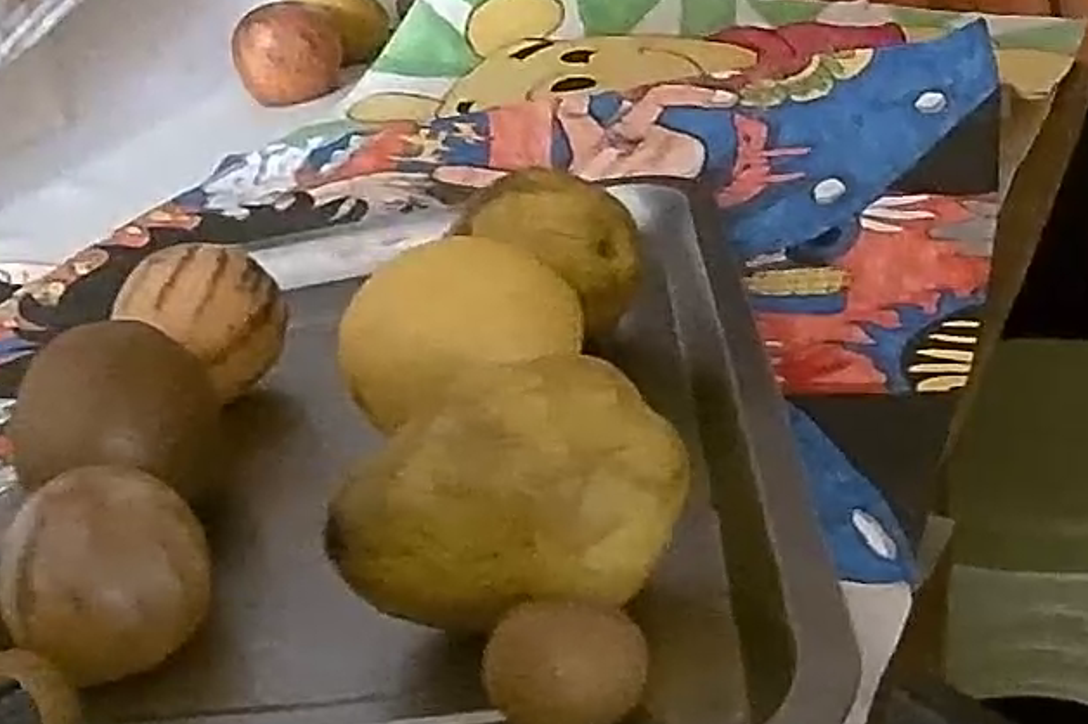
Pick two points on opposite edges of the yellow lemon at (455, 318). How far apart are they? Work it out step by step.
Physical size ≈ 6.1 cm
Endpoints: (336, 366), (561, 276)
Size in pixels = √((561 − 336)² + (366 − 276)²) = 242 px
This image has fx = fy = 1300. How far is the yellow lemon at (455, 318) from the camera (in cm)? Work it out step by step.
Depth = focal length × physical size ÷ size in pixels = 1300 × 6.1 ÷ 242 = 32.8 cm
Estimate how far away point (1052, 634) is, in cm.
69.4
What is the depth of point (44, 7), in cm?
62.9
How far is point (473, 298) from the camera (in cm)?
31.9
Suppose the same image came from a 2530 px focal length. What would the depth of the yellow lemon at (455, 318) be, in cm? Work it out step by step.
Depth = focal length × physical size ÷ size in pixels = 2530 × 6.1 ÷ 242 = 63.8 cm
